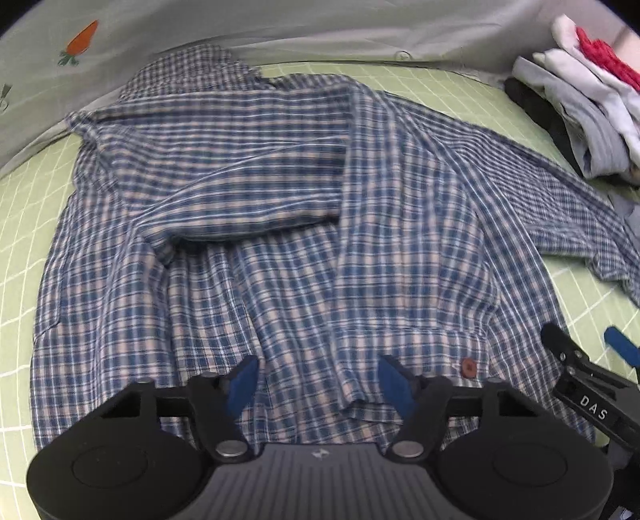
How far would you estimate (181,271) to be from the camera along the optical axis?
17.2cm

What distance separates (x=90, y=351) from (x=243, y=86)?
286 mm

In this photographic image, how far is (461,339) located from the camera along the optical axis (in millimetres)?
159

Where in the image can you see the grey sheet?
(279,28)

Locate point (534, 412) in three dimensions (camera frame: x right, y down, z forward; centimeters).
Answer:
(6.3, 3.7, 6.7)

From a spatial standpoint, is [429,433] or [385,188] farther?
[385,188]

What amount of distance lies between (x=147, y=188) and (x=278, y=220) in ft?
0.35

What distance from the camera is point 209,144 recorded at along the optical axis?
21.2 centimetres

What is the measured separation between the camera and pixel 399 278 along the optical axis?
16.9cm

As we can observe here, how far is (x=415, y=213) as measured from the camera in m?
0.18

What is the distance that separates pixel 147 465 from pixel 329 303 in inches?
5.31

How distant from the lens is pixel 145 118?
21.5cm

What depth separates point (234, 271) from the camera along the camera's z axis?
177 millimetres

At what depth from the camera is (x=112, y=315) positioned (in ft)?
0.44

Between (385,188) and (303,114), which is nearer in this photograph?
(385,188)

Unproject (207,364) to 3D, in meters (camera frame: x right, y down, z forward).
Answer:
(-0.062, 0.042, 0.152)

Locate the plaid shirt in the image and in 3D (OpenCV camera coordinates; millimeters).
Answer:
[303, 223], at (-12, -42, 193)

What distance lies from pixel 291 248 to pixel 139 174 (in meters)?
0.14

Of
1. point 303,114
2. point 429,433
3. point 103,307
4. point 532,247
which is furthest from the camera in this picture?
point 303,114
